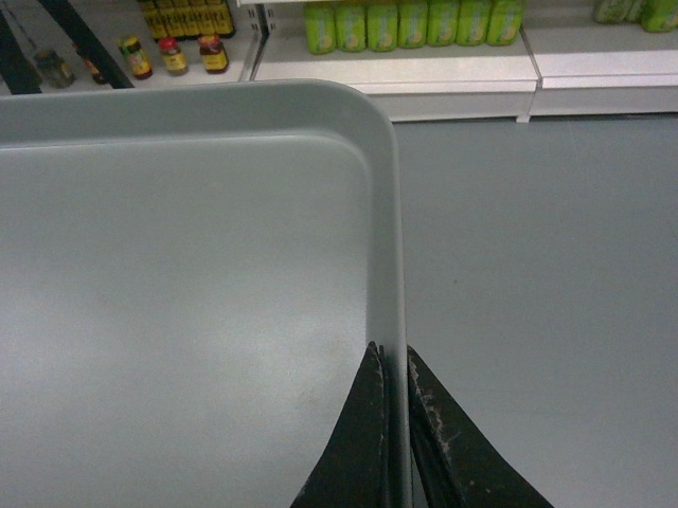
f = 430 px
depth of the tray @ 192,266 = 126 millimetres
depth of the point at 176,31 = 1543 millimetres
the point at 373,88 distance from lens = 1297 millimetres
